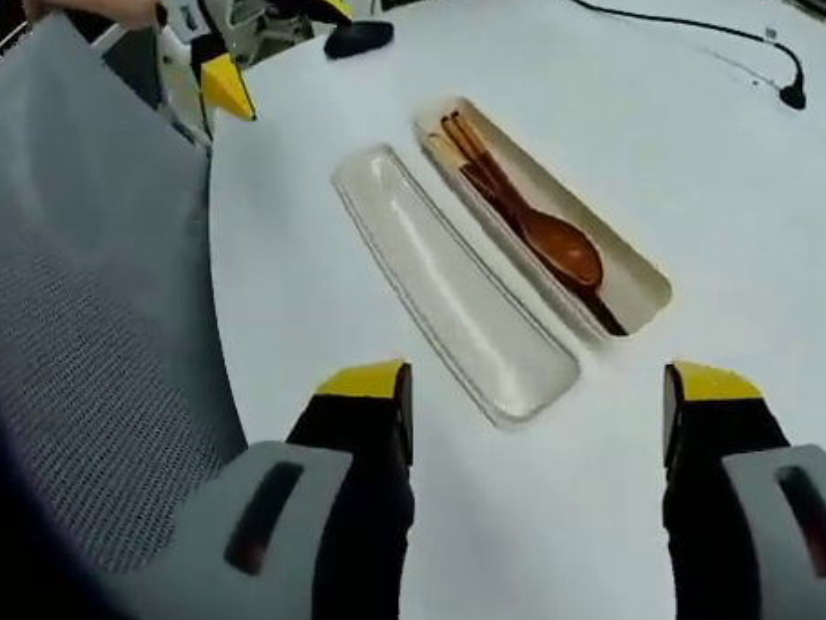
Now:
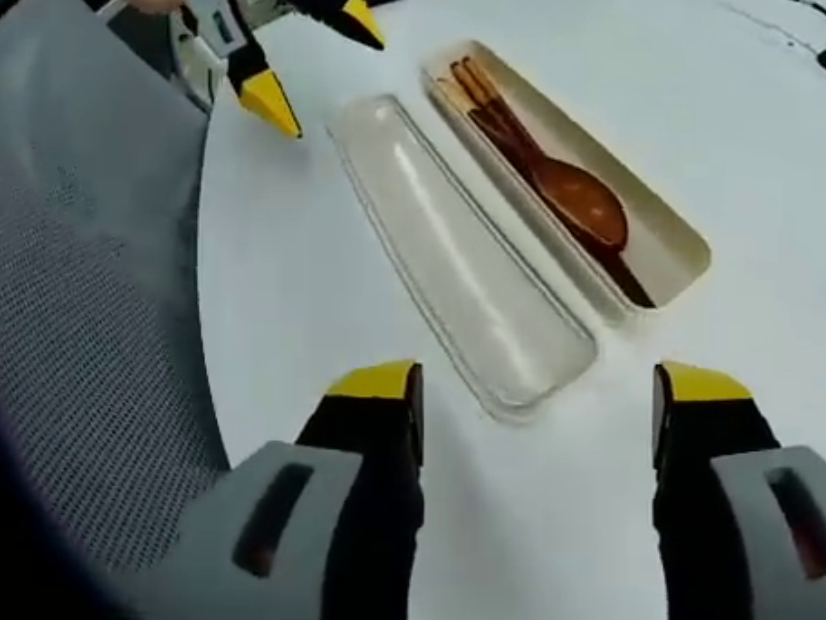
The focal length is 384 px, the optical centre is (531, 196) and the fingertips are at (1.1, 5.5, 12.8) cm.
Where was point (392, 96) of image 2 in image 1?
[387, 147]
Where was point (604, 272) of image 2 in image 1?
[583, 307]
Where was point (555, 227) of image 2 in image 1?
[540, 271]
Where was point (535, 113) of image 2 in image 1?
[520, 168]
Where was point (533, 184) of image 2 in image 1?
[521, 235]
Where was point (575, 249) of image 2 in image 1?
[557, 289]
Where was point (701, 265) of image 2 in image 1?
[664, 299]
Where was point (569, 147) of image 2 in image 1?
[550, 199]
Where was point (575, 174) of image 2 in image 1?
[557, 226]
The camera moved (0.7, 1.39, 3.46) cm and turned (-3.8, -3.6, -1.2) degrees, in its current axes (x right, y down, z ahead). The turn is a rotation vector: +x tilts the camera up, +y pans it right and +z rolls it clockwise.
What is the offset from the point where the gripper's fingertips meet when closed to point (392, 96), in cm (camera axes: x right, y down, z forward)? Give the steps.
Match in image 1: (387, 147)
Lens distortion: too large to triangulate
Depth: about 27.4 cm
Right of the camera: about -10.7 cm
Down from the camera: about -7.6 cm
Offset = (right, down, depth) - fingertips = (-10.7, -7.6, 27.4) - (1.1, 5.5, 12.8) = (-11.8, -13.1, 14.6) cm
Would closing now pinch that exact spot? no
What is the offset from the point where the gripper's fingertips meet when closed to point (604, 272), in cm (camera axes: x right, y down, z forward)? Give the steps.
Match in image 1: (583, 307)
Lens distortion: too large to triangulate
Depth: about 15.5 cm
Right of the camera = (x - centre x) * depth / focal length = (604 - 531) * 15.5 / 384 = 2.9 cm
Down from the camera = (y - centre y) * depth / focal length = (272 - 196) * 15.5 / 384 = 3.1 cm
Offset = (right, down, depth) - fingertips = (2.9, 3.1, 15.5) - (1.1, 5.5, 12.8) = (1.8, -2.4, 2.7) cm
Would closing now pinch that exact spot? no
